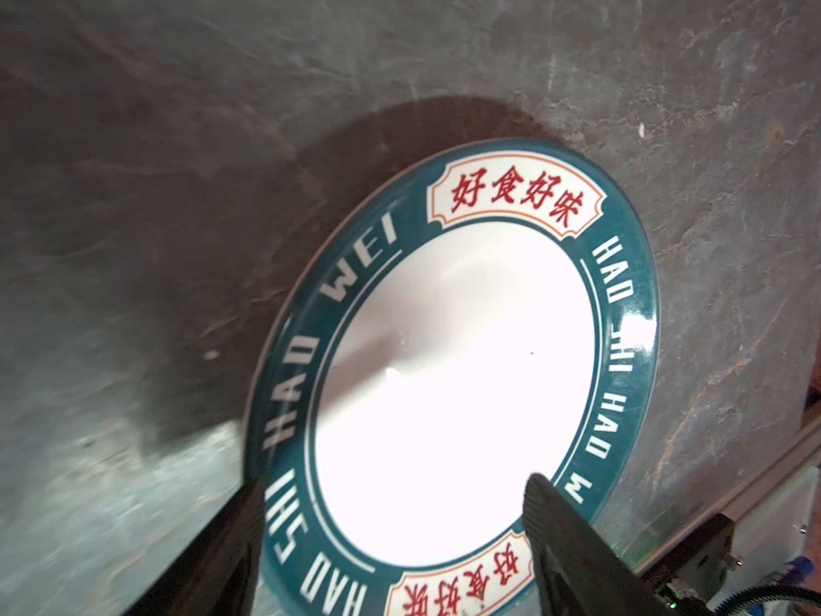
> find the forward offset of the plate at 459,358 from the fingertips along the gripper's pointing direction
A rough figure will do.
5 cm.
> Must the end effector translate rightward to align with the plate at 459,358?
Yep.
